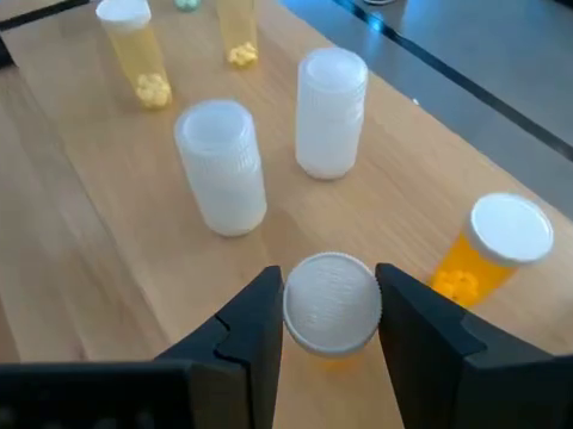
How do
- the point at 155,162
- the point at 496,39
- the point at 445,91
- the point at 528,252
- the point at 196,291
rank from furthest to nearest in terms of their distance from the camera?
the point at 496,39 → the point at 445,91 → the point at 155,162 → the point at 196,291 → the point at 528,252

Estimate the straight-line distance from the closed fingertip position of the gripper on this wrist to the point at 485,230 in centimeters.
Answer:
5.6

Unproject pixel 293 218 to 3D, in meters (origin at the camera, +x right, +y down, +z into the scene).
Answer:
(0.004, 0.002, 0.201)

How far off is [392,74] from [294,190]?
1.772m

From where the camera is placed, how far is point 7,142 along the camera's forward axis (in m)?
0.440

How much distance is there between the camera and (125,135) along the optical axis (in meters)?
0.236

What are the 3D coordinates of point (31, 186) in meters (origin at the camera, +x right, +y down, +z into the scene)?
(-0.263, -0.029, 0.403)

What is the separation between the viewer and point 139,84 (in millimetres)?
235

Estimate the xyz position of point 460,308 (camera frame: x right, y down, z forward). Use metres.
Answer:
(0.035, 0.019, 0.077)

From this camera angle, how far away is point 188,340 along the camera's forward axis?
66 mm

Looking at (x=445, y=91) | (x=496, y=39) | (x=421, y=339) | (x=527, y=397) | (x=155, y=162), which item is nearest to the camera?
(x=527, y=397)

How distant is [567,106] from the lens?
1665 mm

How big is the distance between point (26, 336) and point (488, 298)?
1.111ft

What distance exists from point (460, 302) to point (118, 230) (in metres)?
0.168

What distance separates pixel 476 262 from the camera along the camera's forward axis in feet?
0.440

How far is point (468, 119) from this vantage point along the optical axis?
1.626 meters

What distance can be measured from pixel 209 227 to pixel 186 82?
11.4cm

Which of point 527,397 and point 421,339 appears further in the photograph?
point 421,339

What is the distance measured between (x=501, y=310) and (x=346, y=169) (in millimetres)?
102

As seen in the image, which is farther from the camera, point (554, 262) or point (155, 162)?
point (155, 162)

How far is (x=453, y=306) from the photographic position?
0.077 meters

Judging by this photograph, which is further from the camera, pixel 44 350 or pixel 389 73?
pixel 389 73

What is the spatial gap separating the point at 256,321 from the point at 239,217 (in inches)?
4.48

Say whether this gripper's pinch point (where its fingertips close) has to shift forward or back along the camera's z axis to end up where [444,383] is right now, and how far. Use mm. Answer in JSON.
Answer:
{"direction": "back", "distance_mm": 45}

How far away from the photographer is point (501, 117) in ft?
5.358

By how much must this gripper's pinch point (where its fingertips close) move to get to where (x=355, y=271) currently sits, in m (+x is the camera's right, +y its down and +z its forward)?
(0.005, -0.004, -0.008)

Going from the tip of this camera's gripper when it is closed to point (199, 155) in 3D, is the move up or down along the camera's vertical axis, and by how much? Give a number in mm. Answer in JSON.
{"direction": "up", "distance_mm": 42}
